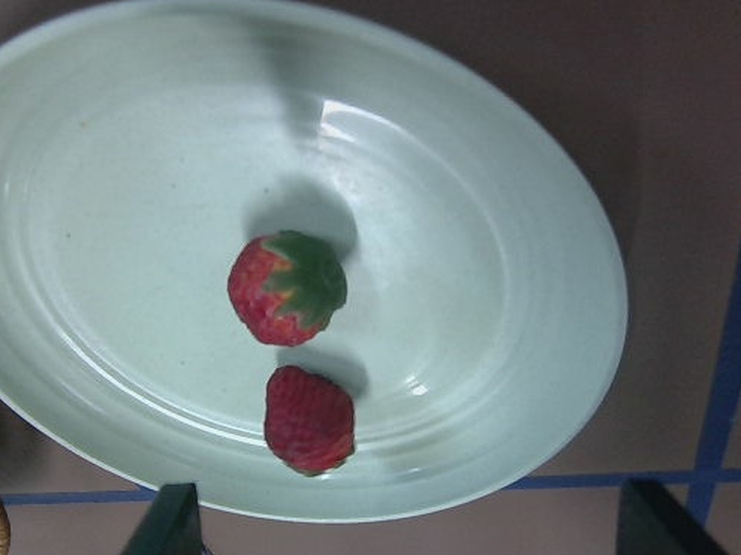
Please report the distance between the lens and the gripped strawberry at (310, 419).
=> 229 mm.
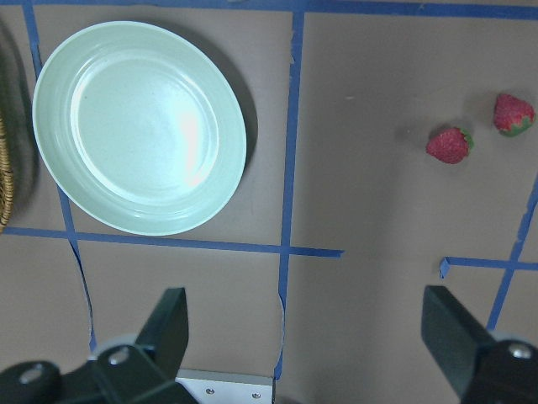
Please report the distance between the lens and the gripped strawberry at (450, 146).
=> 335 mm.
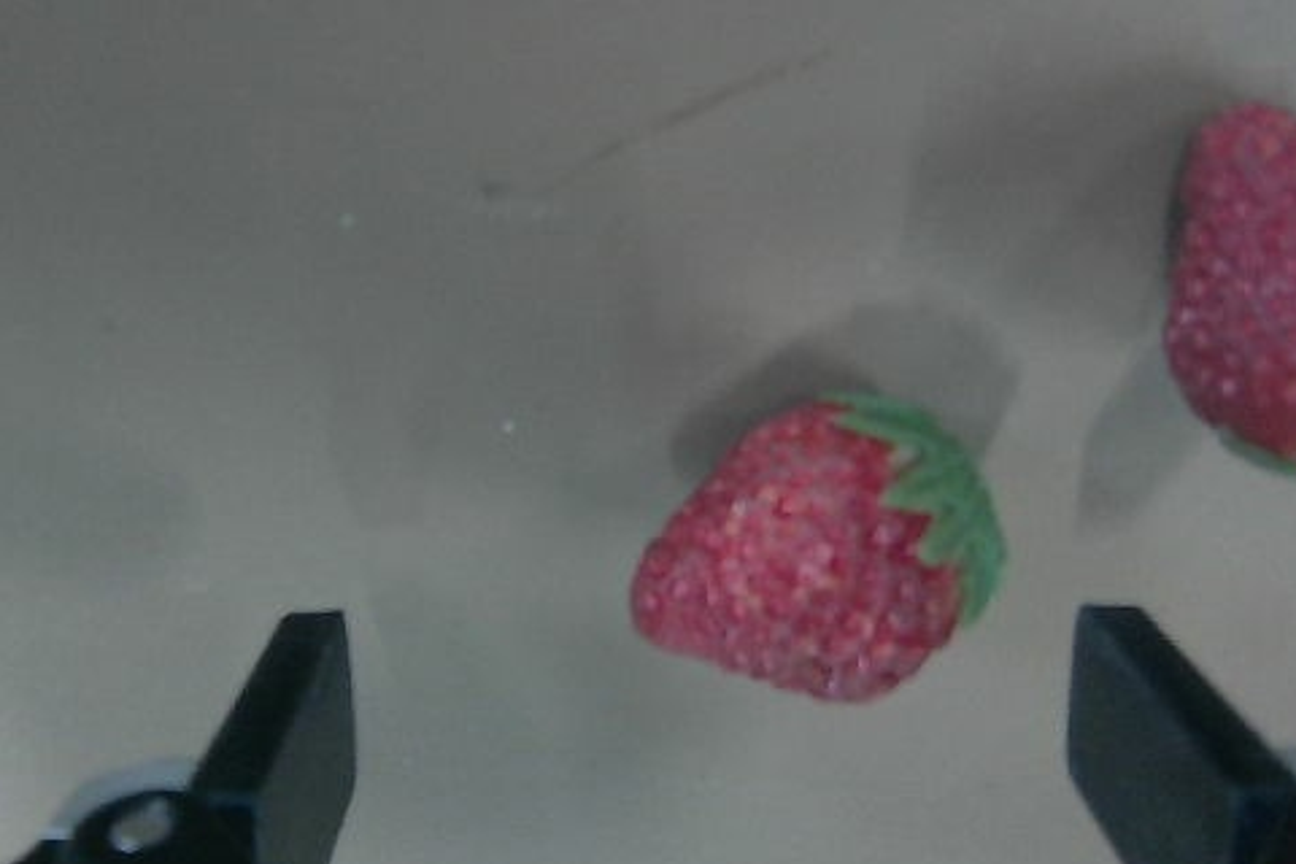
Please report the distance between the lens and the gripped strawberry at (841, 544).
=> 125 mm.
